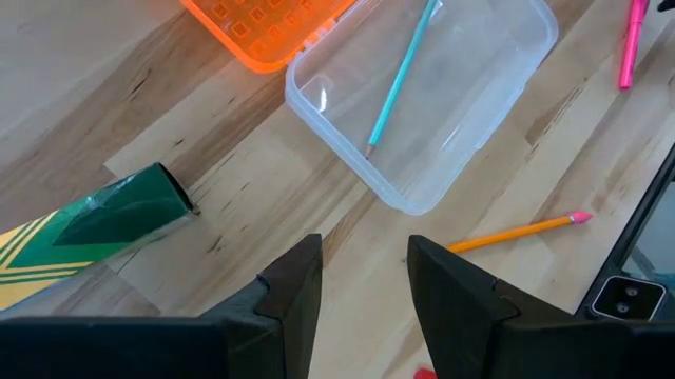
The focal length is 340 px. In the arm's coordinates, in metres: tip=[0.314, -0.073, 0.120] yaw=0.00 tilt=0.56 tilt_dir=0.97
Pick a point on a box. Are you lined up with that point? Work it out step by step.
Box: at (128, 215)
Spot straight below the gripper: (289, 238)
Gap right in the image ≈ -0.083 m
Gap up in the image ≈ 0.013 m
Image right, in the arm's axes = (cos(yaw), sin(yaw)) = (cos(0.00), sin(0.00)) = (1.000, 0.000)
Image up, in the arm's axes = (-sin(yaw), cos(yaw)) = (0.000, 1.000)
Move = gap right × image right + gap up × image up = -0.083 × (1.000, 0.000) + 0.013 × (0.000, 1.000) = (-0.083, 0.013) m
New position = tip + move = (0.314, -0.073) + (-0.083, 0.013) = (0.231, -0.060) m
Distance to move = √((-0.083)² + 0.013²) = 0.084 m
Lined up (within 0.02 m)? 0.084 ≥ 0.02, so no
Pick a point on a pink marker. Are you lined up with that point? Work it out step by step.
Pink marker: at (627, 70)
Spot straight below the gripper: (289, 238)
Gap right in the image ≈ 0.358 m
Gap up in the image ≈ 0.174 m
Image right, in the arm's axes = (cos(yaw), sin(yaw)) = (cos(0.00), sin(0.00)) = (1.000, 0.000)
Image up, in the arm's axes = (-sin(yaw), cos(yaw)) = (0.000, 1.000)
Move = gap right × image right + gap up × image up = 0.358 × (1.000, 0.000) + 0.174 × (0.000, 1.000) = (0.358, 0.174) m
New position = tip + move = (0.314, -0.073) + (0.358, 0.174) = (0.672, 0.101) m
Distance to move = √(0.358² + 0.174²) = 0.398 m
Lined up (within 0.02 m)? 0.398 ≥ 0.02, so no
